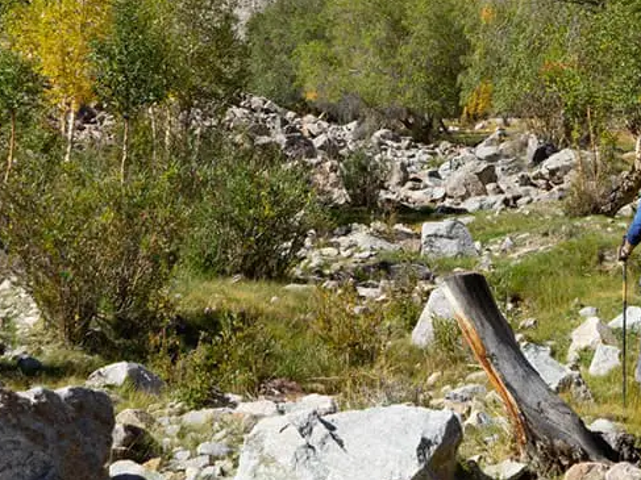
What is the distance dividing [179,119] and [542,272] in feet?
34.2

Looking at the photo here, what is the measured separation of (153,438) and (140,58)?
12.2 m

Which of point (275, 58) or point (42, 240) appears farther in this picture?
point (275, 58)

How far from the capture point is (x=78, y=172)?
466 inches

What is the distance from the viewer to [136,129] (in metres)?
17.8

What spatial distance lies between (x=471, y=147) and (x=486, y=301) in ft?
94.6

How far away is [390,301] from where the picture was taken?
12.0m

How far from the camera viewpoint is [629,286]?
41.2 ft

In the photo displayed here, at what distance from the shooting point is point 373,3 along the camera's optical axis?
40298mm

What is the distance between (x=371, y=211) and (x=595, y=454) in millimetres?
13687

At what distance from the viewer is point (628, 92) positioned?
15.7 metres

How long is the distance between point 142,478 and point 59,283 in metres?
4.40

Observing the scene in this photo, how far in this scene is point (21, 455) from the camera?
517 cm

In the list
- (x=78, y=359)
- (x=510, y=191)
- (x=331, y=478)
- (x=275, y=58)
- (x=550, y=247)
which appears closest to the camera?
(x=331, y=478)

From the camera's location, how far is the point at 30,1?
19.2 metres

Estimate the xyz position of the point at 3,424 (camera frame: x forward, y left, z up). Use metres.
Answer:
(5.25, 1.64, -0.94)

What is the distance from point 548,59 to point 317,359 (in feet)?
52.3

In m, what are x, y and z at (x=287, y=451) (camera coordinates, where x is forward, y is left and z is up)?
(5.63, 0.16, -1.21)

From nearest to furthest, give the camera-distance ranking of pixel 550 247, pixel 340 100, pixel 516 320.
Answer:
1. pixel 516 320
2. pixel 550 247
3. pixel 340 100

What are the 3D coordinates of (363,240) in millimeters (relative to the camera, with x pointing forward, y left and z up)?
(17178, -866, 45)

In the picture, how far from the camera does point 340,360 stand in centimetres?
986

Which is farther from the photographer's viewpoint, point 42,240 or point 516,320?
point 516,320
